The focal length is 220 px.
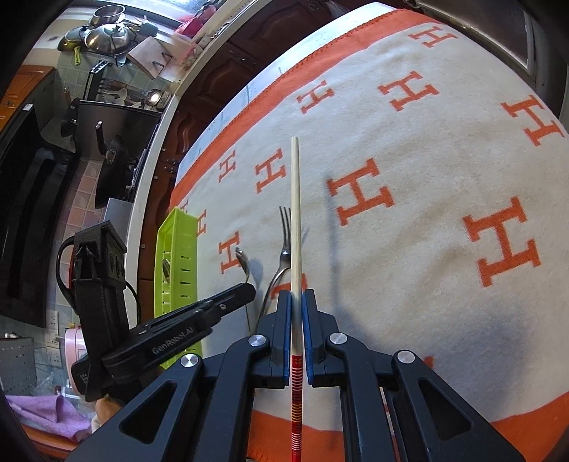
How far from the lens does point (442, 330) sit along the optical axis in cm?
10.3

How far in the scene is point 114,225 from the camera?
0.481 meters

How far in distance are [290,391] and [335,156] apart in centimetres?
21.6

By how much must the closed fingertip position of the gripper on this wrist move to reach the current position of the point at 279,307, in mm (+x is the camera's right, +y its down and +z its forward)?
(-8, -6, -28)

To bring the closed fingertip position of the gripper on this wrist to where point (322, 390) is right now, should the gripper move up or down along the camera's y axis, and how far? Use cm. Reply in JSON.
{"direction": "down", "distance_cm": 8.2}

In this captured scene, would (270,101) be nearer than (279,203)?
No

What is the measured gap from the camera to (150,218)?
0.548 meters

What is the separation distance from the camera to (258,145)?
10.61 inches

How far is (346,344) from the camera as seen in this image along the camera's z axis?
7.4cm

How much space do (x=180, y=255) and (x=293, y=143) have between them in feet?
0.811

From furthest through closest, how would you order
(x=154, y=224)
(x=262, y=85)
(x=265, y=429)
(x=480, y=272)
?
(x=154, y=224), (x=262, y=85), (x=265, y=429), (x=480, y=272)

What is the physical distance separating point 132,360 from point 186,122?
0.948 meters

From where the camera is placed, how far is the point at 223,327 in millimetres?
250

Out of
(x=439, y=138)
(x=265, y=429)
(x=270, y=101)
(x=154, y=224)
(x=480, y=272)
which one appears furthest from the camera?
(x=154, y=224)

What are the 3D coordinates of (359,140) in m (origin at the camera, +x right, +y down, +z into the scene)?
(0.056, -0.089, 0.167)

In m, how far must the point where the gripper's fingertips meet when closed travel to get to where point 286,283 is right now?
0.065

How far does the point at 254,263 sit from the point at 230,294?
0.052 meters

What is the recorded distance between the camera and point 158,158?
0.599 metres

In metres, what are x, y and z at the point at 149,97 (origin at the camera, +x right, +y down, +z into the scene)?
(-0.745, -0.760, 0.749)

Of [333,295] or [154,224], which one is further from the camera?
[154,224]

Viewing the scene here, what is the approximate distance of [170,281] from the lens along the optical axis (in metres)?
0.280

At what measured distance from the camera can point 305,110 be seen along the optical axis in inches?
8.73

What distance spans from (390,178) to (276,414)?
23.8 centimetres

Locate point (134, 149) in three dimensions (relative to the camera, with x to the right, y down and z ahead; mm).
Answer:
(-759, -450, 760)

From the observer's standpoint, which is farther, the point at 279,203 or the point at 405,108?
the point at 279,203

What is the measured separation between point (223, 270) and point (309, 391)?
0.587ft

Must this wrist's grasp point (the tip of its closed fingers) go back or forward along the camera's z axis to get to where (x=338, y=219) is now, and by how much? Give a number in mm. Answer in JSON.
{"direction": "forward", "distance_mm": 41}
